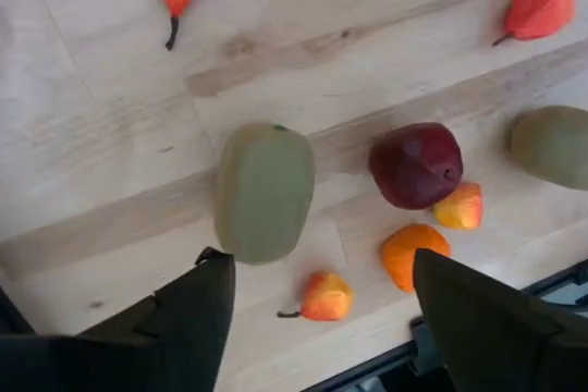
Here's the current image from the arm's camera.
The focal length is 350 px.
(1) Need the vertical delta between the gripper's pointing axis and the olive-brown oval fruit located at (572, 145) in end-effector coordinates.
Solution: up by 1.5 centimeters
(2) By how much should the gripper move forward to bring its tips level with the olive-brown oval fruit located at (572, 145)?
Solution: about 11.1 centimeters
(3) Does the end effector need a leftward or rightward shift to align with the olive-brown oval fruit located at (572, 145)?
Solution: right
